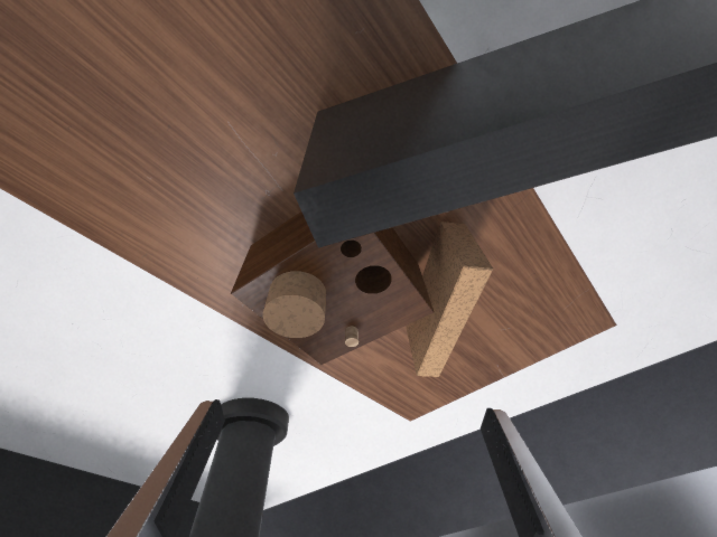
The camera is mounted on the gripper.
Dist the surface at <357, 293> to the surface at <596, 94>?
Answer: 14.8 cm
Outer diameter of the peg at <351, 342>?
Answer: 0.9 cm
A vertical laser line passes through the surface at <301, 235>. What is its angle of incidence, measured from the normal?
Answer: 90°
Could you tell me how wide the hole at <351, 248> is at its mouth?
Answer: 1.2 cm
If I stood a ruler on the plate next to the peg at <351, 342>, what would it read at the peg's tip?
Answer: 1.1 cm
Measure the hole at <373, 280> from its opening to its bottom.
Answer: 2.5 cm
